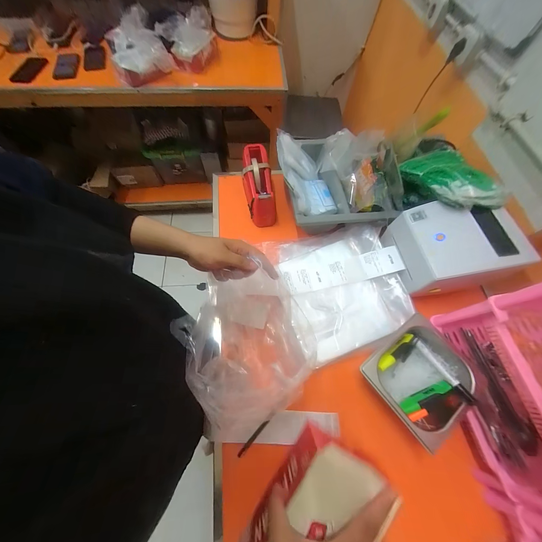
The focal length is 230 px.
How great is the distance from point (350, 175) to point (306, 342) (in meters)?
0.42

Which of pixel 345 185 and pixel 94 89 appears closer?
pixel 345 185

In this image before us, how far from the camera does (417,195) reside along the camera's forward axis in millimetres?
560

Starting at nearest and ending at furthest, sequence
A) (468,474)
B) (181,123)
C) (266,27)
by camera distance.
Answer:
1. (468,474)
2. (266,27)
3. (181,123)

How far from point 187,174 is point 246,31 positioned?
0.79 meters

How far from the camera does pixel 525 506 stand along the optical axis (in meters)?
0.36

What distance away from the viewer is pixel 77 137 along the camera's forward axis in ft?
4.28

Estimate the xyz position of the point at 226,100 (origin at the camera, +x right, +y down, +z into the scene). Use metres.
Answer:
(-0.183, -0.707, 0.959)

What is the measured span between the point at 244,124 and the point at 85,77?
2.034 ft

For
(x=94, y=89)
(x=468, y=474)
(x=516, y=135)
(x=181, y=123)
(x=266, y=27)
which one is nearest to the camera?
(x=468, y=474)

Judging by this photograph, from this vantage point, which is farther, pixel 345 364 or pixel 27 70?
pixel 27 70

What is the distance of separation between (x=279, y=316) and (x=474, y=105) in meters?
1.02

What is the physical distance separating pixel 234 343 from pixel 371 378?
26.7 centimetres

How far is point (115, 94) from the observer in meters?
0.83

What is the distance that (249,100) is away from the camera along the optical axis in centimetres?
94.3

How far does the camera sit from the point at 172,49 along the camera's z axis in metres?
0.84

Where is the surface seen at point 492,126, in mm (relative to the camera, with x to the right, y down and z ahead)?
(534, -350, 557)

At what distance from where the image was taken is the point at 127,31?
2.994 ft

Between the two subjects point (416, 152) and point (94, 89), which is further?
point (94, 89)

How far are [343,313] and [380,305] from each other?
0.09m

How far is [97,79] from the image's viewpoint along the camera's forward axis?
86.2 centimetres

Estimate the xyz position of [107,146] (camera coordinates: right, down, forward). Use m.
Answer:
(-0.945, -0.717, 1.332)

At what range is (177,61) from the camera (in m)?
0.88
